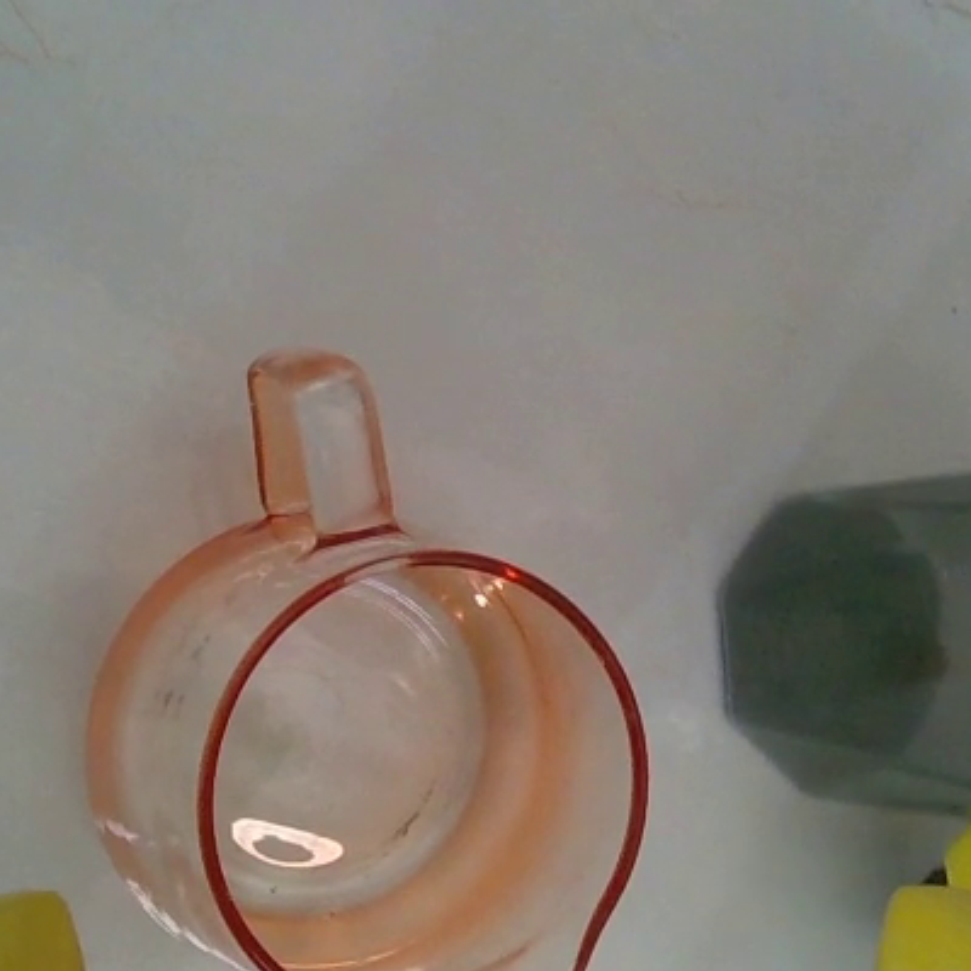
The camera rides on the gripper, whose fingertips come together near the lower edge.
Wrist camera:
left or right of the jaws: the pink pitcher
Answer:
Left.
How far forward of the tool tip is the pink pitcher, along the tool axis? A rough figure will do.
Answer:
About 5 inches.
